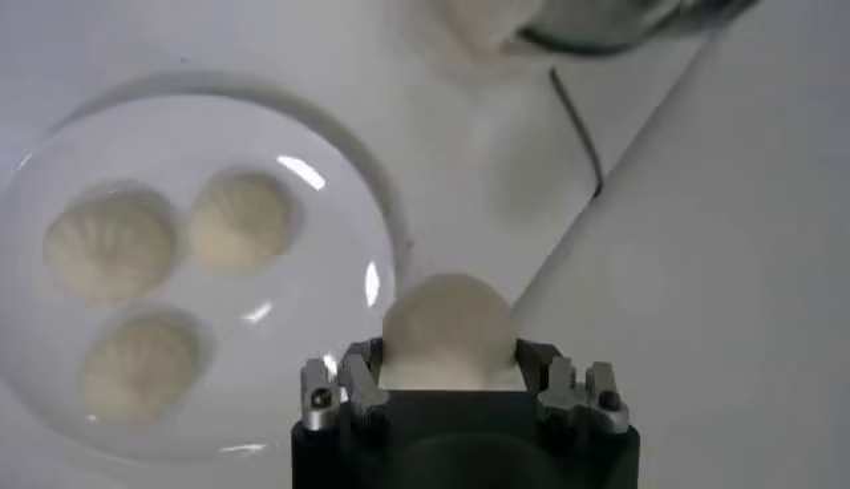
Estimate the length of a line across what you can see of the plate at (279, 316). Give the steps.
Real span ≈ 32.8 cm
Edges: (197, 96), (197, 459)
Span in pixels = 459 - 96 = 363 px
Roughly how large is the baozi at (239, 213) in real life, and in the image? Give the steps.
Real span ≈ 8.7 cm
Edges: (239, 176), (239, 273)
Span in pixels = 273 - 176 = 97 px
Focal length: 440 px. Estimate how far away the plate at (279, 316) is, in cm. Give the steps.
Depth = focal length · real span / span in pixels = 440 · 32.8 / 363 = 39.8 cm
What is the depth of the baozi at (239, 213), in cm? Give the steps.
Depth = focal length · real span / span in pixels = 440 · 8.7 / 97 = 39.5 cm
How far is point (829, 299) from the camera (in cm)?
56.9
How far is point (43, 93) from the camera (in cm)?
32.0
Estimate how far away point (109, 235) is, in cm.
31.4
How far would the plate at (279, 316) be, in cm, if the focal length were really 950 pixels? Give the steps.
Depth = focal length · real span / span in pixels = 950 · 32.8 / 363 = 85.8 cm
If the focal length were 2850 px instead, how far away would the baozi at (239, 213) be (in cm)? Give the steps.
Depth = focal length · real span / span in pixels = 2850 · 8.7 / 97 = 255.6 cm
